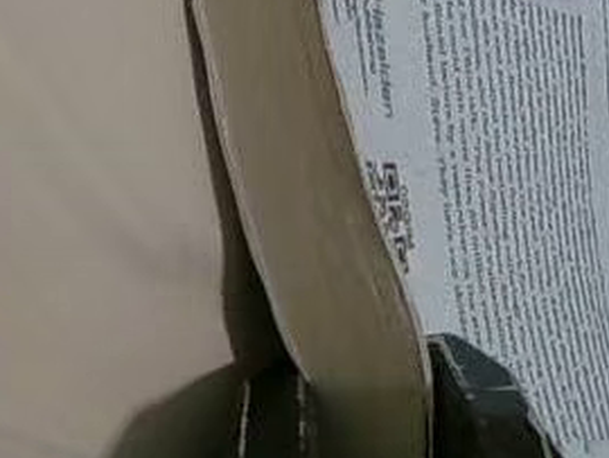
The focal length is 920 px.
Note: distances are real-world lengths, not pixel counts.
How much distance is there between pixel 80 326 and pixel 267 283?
0.019 meters

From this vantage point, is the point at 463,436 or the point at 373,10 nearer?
the point at 463,436

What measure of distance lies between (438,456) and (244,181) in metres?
0.033

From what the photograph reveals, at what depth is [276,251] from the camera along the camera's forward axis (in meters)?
0.090

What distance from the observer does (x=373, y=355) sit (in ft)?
0.286

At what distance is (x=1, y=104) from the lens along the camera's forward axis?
3.17 inches

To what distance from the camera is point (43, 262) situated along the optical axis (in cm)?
8.9

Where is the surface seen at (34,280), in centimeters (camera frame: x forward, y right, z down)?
(8.7, -2.6, 0.5)

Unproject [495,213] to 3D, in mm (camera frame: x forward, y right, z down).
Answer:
(137, 29, -2)

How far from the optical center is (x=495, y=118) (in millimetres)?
137

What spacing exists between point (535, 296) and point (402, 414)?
66 millimetres

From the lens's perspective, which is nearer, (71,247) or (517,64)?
(71,247)

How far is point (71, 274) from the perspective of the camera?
0.091 meters

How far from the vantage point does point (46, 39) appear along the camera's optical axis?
0.084 metres

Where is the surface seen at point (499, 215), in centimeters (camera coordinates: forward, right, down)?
(13.8, 2.9, -0.2)

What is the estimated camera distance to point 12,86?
81 mm

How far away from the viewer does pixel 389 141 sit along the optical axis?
11.8cm

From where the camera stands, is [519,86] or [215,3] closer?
[215,3]

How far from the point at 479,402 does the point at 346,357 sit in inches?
0.53

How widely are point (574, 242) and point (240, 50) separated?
89 millimetres
